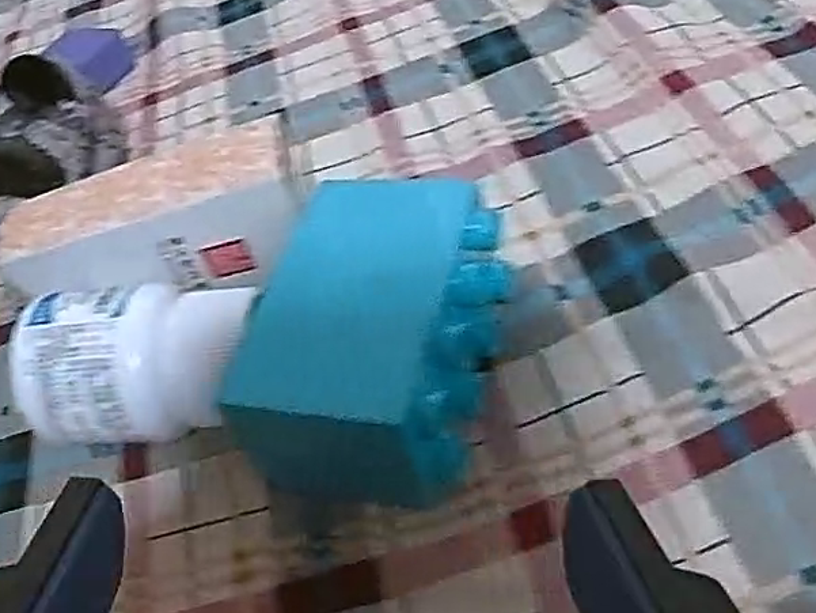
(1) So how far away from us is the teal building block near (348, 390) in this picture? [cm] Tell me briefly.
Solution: Looks like 14.9 cm.
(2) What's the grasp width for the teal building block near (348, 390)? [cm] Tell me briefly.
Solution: Best guess: 4.6 cm.
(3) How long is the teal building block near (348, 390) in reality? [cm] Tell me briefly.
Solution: Roughly 6.9 cm at its longest.
